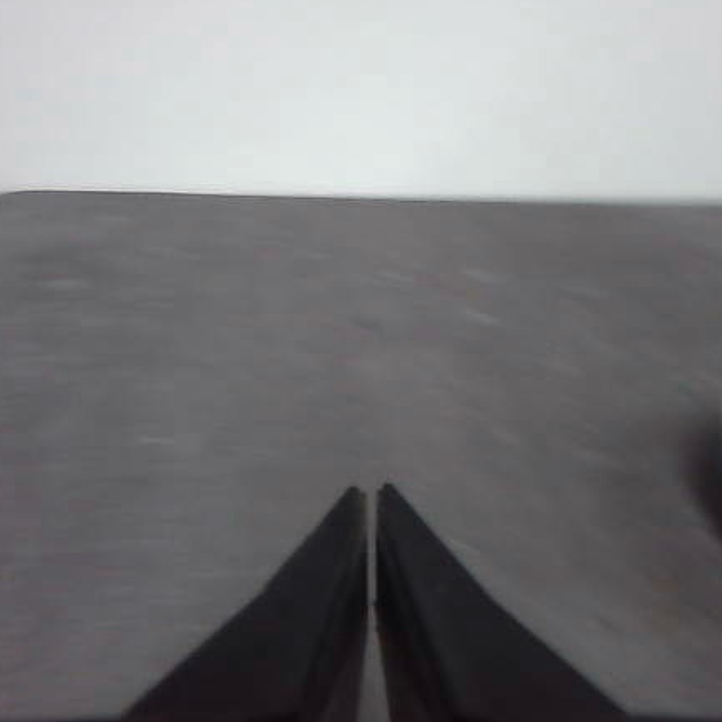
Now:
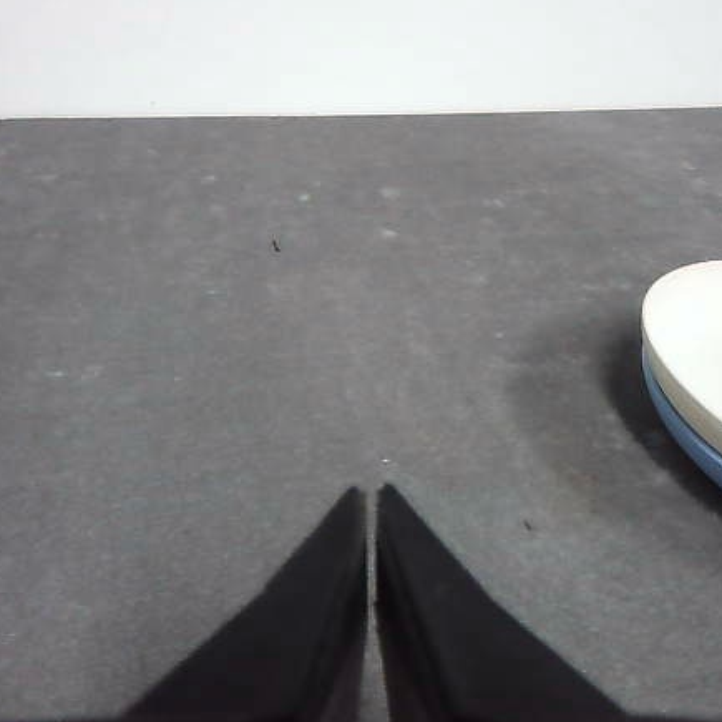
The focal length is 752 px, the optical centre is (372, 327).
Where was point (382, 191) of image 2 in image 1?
[475, 275]
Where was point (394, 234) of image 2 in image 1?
[483, 318]
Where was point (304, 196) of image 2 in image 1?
[397, 276]
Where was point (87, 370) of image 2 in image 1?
[181, 433]
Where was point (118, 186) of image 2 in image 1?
[225, 261]
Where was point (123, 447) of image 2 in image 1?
[208, 509]
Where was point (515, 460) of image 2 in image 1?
[594, 556]
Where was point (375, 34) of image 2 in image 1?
[476, 125]
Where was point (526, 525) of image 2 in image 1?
[604, 622]
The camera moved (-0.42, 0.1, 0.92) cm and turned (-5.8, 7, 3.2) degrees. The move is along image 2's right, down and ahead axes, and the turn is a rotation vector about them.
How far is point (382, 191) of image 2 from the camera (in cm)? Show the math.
Match in image 1: (475, 275)
Lens distortion: small
With the camera's turn undone = (475, 275) rotated by (5.8, -7, -3.2) degrees = (378, 195)
Shift in x = 378 - 382 = -4 px, too small to triangulate
Estimated depth ≈ 56.1 cm
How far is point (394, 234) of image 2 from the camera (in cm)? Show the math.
Match in image 1: (483, 318)
Lens distortion: small
With the camera's turn undone = (483, 318) rotated by (5.8, -7, -3.2) degrees = (388, 238)
Shift in x = 388 - 394 = -6 px, too small to triangulate
Estimated depth ≈ 50.0 cm
